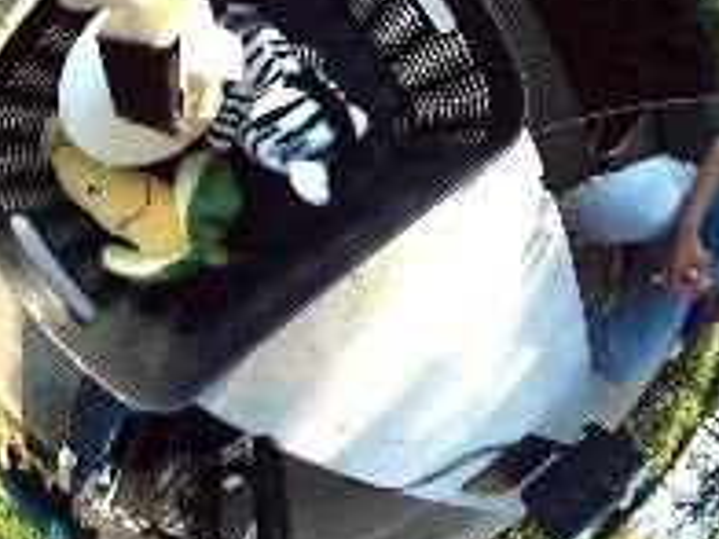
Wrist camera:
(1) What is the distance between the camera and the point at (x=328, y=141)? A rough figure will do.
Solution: 19 cm
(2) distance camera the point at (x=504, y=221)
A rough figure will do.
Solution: 36 cm
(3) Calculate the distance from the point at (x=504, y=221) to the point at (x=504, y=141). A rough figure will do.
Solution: 23 cm
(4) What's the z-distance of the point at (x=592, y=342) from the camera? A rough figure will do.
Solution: 68 cm
